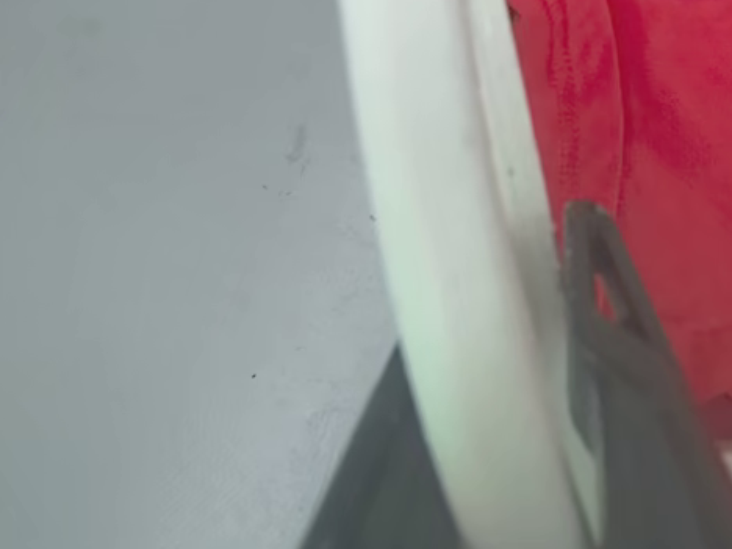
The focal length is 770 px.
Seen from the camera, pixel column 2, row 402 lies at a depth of 19in.
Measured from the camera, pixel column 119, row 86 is 18in away.
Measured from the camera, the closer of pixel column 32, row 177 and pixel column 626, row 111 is pixel column 626, row 111.
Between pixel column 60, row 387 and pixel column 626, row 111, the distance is 15in.
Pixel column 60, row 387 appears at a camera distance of 19in.
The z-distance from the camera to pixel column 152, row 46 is 18in.
